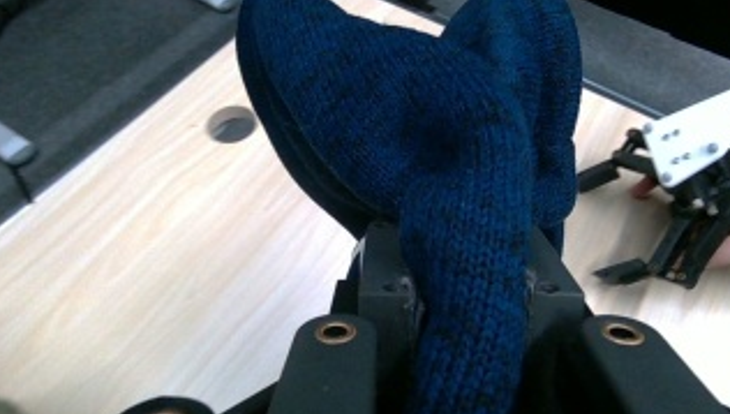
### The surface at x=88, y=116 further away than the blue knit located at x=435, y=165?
yes

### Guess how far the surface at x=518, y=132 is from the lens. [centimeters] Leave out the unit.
9.1

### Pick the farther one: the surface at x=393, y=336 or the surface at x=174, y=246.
surface at x=174, y=246

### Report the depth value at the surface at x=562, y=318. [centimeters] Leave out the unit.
7.7

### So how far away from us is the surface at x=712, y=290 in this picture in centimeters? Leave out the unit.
40.4

